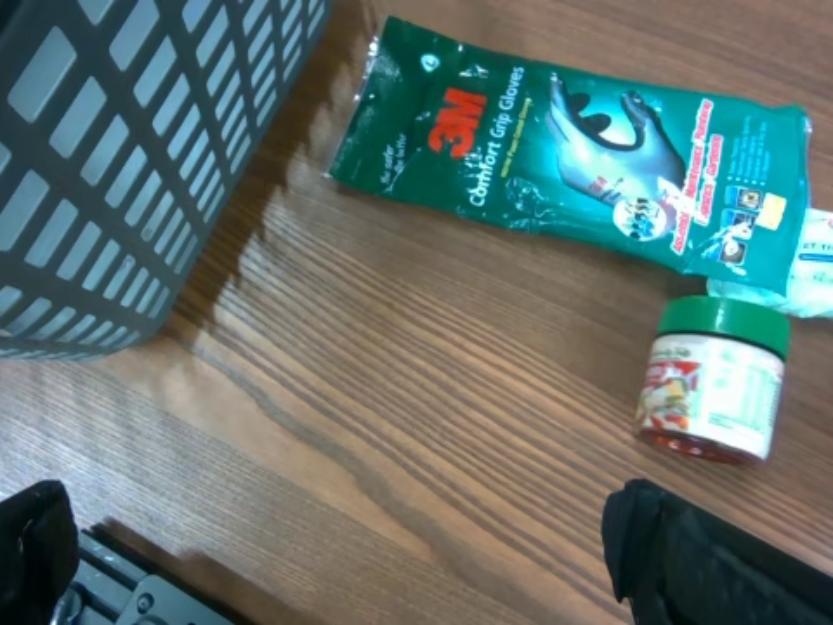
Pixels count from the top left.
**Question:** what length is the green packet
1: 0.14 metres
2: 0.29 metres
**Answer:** 2

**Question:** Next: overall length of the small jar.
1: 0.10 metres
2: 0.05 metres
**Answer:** 1

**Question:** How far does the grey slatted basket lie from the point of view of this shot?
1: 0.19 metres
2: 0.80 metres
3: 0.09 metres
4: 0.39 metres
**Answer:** 1

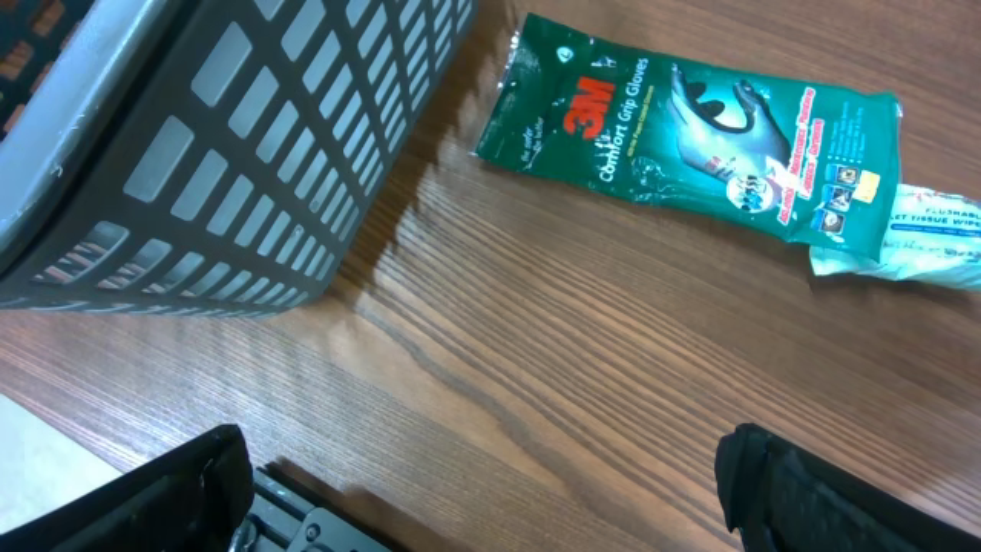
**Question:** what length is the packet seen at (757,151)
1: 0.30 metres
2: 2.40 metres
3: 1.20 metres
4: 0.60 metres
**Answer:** 1

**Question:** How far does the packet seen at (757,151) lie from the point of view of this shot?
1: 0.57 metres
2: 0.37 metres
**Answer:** 2

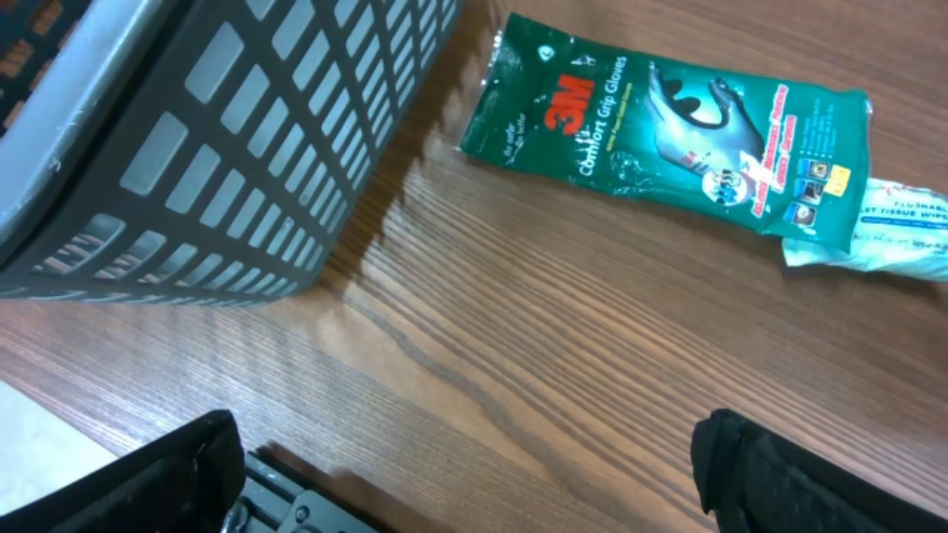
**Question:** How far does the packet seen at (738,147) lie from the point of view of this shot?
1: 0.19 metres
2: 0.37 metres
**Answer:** 2

